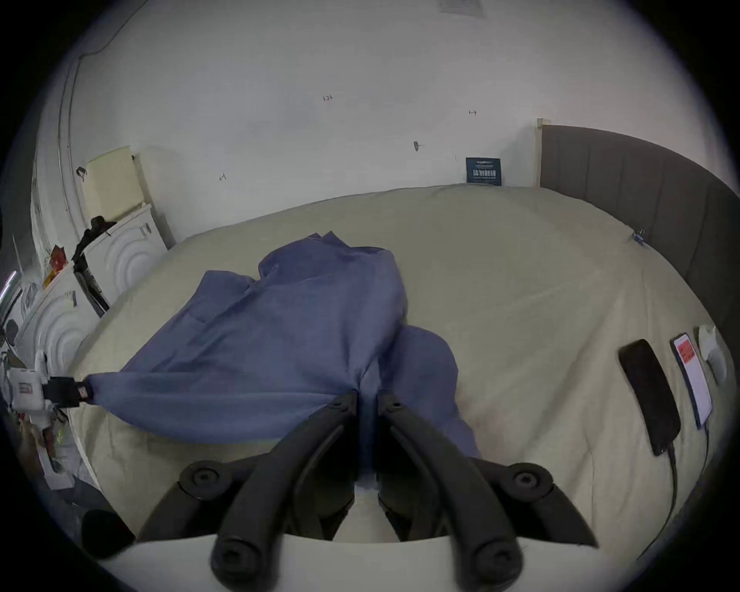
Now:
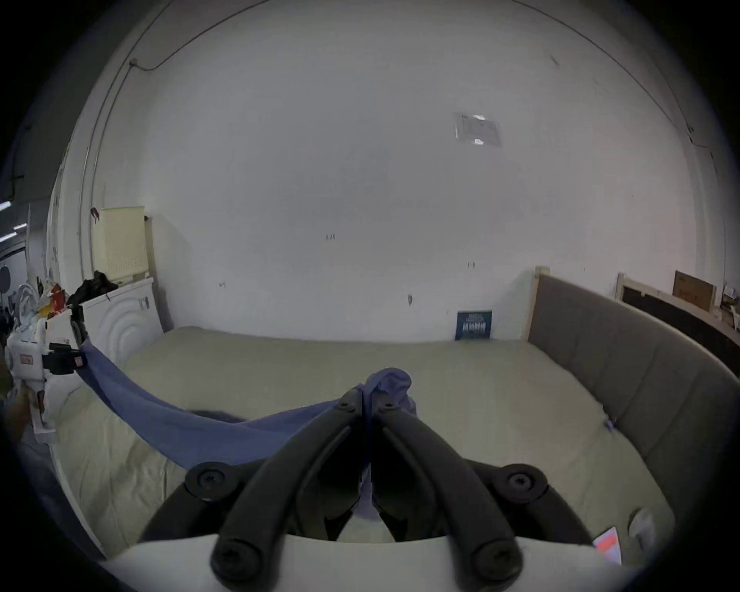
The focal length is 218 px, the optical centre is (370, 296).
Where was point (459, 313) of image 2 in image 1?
[467, 159]
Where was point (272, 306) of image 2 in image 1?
[276, 179]
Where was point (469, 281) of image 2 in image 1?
[472, 128]
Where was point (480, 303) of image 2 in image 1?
[487, 150]
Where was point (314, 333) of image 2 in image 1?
[322, 195]
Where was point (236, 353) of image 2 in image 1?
[244, 228]
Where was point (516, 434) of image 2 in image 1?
[550, 226]
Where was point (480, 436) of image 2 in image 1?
[514, 224]
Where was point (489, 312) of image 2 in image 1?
[497, 160]
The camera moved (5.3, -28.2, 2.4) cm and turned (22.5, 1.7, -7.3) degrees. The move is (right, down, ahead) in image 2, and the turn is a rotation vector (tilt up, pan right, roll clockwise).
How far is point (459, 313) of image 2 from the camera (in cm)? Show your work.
Same point in image 1: (467, 159)
Lens distortion: too large to triangulate
Estimated depth ≈ 94.0 cm
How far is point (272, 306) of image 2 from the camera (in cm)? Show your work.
Same point in image 1: (276, 179)
Lens distortion: too large to triangulate
Estimated depth ≈ 100.6 cm
